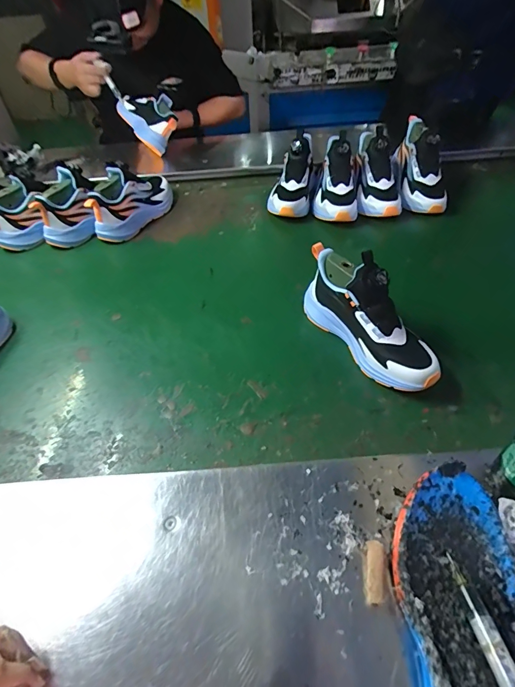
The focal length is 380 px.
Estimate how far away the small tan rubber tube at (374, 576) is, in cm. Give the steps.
Edges: (375, 539), (373, 605)
Actual span across the view ≈ 6.1 cm
Span in pixels = √((375 - 373)² + (605 - 539)²) = 66 px
Distance = focal length · actual span / span in pixels = 380 · 6.1 / 66 = 35.1 cm
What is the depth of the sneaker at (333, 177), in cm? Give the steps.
Edges: (342, 131), (341, 222)
Actual span across the view ≈ 20.6 cm
Span in pixels = √((342 - 341)² + (222 - 131)²) = 91 px
Distance = focal length · actual span / span in pixels = 380 · 20.6 / 91 = 86.0 cm
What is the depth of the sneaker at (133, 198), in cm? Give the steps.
Edges: (84, 203), (173, 202)
Actual span across the view ≈ 19.4 cm
Span in pixels = √((173 - 84)² + (203 - 202)²) = 89 px
Distance = focal length · actual span / span in pixels = 380 · 19.4 / 89 = 82.8 cm
